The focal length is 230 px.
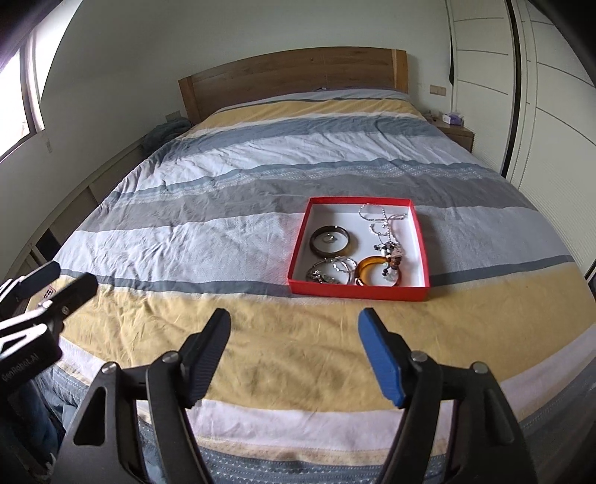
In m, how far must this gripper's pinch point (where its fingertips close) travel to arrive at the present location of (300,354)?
0.17

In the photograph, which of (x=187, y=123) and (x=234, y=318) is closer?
(x=234, y=318)

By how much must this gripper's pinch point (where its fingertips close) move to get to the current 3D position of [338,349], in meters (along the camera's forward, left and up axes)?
(0.136, -0.053, -0.087)

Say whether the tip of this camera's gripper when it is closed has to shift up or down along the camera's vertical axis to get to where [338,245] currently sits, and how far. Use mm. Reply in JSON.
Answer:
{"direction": "up", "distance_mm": 46}

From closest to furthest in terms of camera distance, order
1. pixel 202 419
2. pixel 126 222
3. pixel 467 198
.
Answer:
pixel 202 419
pixel 467 198
pixel 126 222

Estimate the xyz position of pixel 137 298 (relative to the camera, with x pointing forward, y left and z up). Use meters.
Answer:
(0.366, 0.310, -0.093)

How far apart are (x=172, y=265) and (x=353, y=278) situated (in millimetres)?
345

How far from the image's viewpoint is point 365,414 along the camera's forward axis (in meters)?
0.20

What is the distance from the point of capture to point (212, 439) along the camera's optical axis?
0.19 meters

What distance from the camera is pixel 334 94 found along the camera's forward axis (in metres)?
1.26

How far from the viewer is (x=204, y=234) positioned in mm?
470

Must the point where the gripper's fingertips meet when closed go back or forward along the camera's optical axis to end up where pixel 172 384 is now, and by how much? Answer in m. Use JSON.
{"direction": "back", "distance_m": 0.071}

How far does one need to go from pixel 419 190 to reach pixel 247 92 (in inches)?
64.12

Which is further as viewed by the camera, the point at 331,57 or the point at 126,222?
the point at 331,57

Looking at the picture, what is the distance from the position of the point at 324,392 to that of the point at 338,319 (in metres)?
0.10

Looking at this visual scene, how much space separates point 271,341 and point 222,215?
1.104 feet

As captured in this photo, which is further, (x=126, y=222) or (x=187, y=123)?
(x=187, y=123)

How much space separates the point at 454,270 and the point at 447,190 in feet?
0.90

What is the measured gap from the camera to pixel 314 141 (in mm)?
805

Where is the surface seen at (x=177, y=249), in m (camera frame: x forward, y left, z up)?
(0.449, 0.252, 0.003)

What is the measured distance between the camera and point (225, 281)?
0.37 m

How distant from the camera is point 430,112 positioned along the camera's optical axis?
145.3 cm

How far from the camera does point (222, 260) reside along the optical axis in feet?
1.33

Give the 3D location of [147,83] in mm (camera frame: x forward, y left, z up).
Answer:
(1330, 1348, 1531)

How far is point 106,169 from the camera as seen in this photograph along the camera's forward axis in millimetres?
1223

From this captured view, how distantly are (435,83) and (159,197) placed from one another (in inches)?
84.97

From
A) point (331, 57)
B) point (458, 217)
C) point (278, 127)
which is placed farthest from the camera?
point (331, 57)
